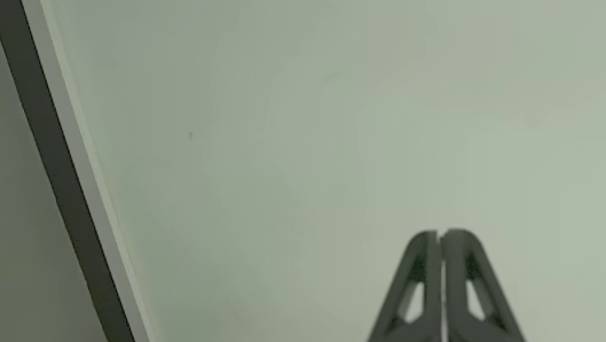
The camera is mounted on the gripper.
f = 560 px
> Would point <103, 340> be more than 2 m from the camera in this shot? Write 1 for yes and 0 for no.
0
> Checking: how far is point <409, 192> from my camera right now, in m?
0.694 m, roughly.
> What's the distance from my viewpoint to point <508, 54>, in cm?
I'd estimate 59.3 cm.
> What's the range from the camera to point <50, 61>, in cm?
It's 71.9 cm away.
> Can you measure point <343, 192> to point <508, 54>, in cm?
It comes to 26.4 cm.
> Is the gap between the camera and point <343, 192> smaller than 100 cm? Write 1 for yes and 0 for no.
1
